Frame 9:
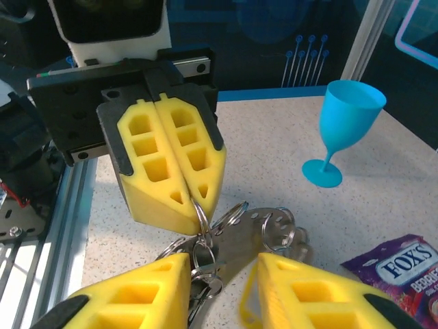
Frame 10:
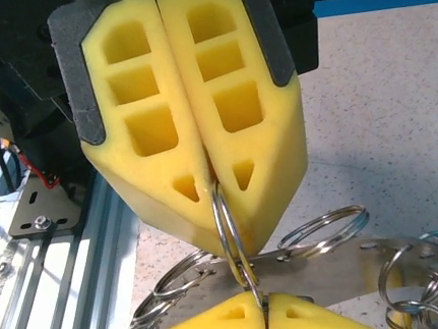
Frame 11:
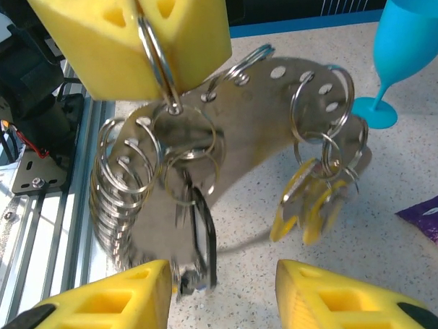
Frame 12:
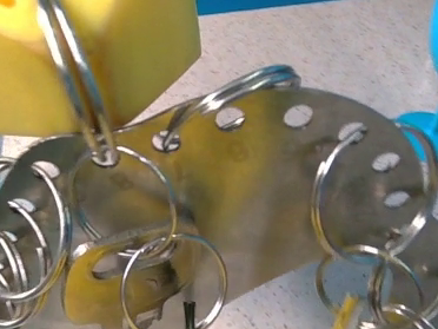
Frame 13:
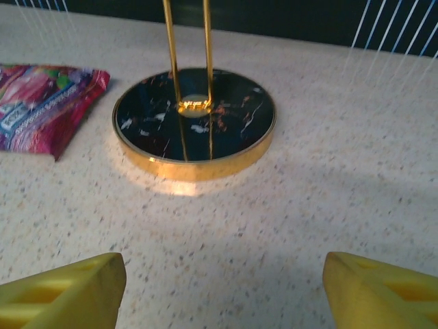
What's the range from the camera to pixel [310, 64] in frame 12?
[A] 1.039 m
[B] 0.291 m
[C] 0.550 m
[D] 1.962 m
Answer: C
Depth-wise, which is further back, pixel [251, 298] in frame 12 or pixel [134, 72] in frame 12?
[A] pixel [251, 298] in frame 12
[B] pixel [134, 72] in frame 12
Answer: A
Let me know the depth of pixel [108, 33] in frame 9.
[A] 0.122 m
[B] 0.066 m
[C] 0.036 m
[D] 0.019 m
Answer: A
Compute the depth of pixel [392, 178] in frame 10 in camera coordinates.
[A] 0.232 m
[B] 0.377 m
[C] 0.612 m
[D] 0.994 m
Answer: B
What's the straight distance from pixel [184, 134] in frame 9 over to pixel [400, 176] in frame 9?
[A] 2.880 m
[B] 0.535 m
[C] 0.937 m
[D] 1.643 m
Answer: B
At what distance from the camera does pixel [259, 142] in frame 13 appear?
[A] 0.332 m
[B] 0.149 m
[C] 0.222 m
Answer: C
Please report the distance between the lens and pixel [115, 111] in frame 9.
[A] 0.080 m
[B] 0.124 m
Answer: B
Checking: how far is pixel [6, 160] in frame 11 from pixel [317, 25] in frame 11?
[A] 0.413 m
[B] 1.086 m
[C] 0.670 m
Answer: C
